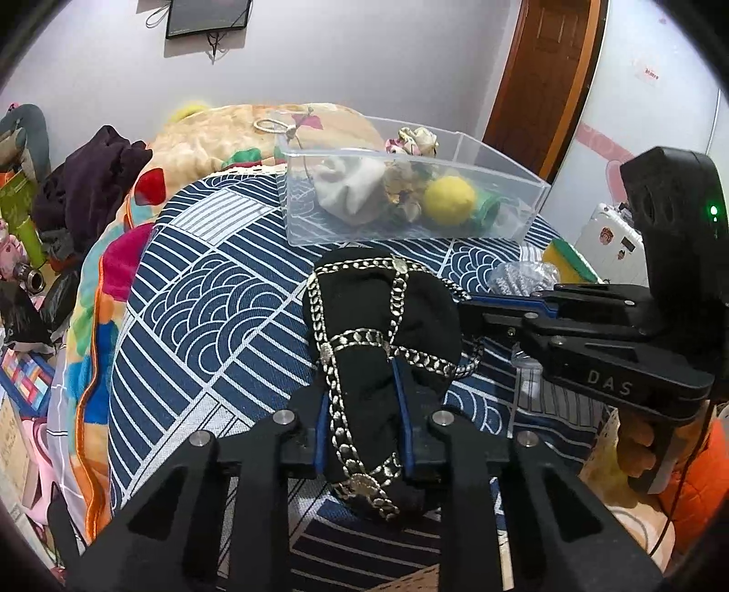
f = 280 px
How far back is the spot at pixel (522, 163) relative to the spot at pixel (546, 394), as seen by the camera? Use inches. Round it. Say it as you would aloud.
Sixty-one inches
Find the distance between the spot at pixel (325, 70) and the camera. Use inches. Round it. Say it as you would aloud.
Forty-six inches
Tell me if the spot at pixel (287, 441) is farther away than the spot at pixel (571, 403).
No
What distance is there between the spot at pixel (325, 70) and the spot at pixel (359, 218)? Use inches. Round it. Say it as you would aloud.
Sixty inches
